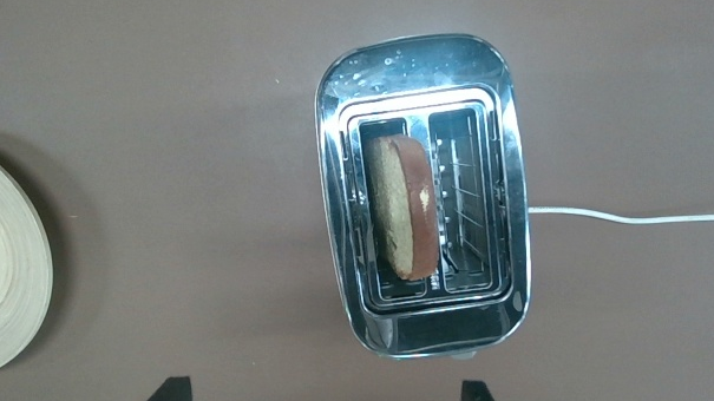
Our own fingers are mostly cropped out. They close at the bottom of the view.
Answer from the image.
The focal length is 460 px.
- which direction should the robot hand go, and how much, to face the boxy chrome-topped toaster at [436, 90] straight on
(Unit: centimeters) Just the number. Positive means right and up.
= [6.7, 13.8]
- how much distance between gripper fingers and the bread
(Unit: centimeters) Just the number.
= 17.2
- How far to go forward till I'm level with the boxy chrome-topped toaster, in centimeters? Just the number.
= 18.8
